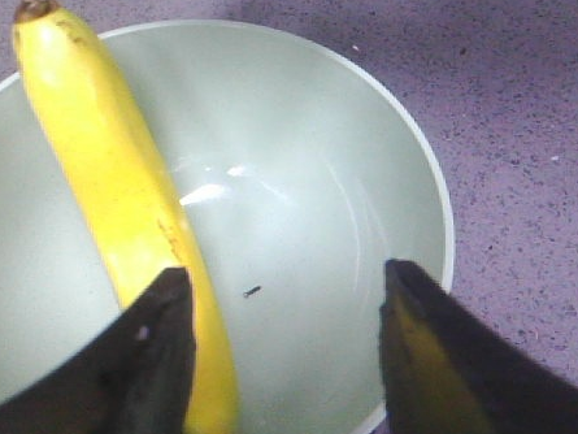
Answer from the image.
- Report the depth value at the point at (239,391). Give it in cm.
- about 26.7 centimetres
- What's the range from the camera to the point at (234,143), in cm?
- about 31.9 centimetres
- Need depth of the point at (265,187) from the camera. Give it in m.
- about 0.320 metres
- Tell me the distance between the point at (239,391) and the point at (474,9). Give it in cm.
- about 30.2 centimetres
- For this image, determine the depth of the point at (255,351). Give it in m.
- about 0.283 metres
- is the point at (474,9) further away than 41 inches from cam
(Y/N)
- N
